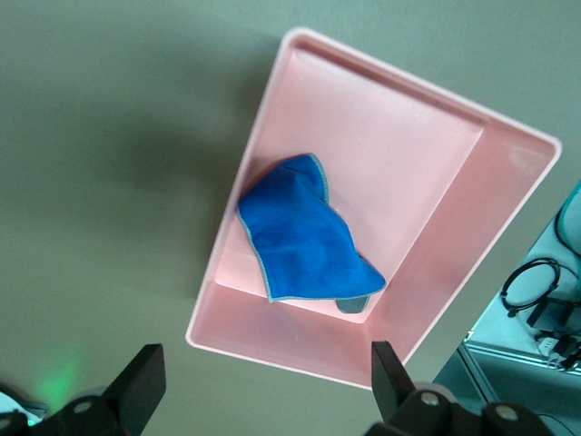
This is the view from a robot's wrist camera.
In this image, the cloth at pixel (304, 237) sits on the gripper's right.
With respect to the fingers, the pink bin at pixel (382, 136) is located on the right.
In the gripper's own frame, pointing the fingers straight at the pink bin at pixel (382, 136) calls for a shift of 10.9 cm right and 12.3 cm up.
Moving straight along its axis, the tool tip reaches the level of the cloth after 23.6 cm.
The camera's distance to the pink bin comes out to 37.4 cm.
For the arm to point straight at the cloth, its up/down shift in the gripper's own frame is 1.2 cm up.
